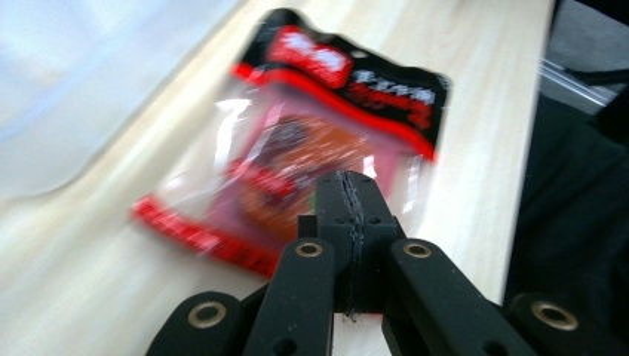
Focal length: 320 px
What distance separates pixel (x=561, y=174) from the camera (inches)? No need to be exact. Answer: Approx. 11 in.
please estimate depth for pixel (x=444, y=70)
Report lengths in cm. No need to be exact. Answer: Approx. 20 cm.
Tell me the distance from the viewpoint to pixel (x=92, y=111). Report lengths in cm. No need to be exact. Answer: Approx. 15 cm.
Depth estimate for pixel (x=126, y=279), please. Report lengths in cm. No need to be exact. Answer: Approx. 13 cm.
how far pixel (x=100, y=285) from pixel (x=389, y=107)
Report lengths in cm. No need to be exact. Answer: Approx. 15 cm.
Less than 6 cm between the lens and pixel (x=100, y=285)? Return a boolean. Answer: False
